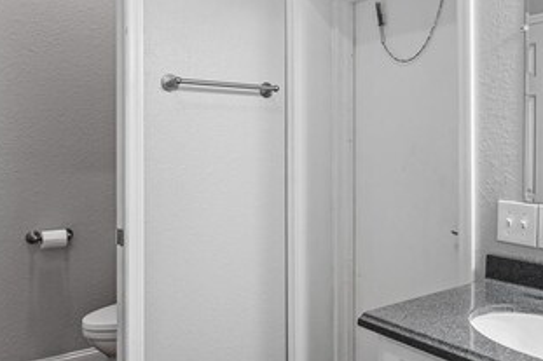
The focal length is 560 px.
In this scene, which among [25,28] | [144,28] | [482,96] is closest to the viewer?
[482,96]

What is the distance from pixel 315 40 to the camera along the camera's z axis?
7.99ft

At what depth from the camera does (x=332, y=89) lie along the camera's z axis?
2.51 meters

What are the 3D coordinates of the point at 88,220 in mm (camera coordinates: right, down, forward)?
(-968, 209, 3110)

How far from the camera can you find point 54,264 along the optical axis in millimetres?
3031

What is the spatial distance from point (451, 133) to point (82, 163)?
6.44 ft

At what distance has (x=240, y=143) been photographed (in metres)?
2.35

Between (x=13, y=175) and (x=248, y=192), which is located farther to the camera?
(x=13, y=175)

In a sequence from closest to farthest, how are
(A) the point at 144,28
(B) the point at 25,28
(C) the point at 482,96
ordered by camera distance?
(C) the point at 482,96 → (A) the point at 144,28 → (B) the point at 25,28

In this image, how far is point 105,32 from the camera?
309 centimetres

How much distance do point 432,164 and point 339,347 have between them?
1.00m

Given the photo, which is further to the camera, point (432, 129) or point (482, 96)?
point (432, 129)

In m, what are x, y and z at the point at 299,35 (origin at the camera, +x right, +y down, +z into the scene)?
(0.13, -0.63, 2.39)

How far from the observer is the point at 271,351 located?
8.21 feet

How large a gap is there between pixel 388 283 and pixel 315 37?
1.12m

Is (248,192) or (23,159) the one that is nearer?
(248,192)

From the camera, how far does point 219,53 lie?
2.27 metres

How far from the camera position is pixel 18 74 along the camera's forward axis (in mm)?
2871

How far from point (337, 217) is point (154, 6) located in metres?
1.19

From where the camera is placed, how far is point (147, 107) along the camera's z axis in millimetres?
2116

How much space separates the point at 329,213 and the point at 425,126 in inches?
24.9

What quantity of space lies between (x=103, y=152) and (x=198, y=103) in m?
1.08

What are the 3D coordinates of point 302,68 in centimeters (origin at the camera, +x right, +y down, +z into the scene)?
(14, -49, 241)
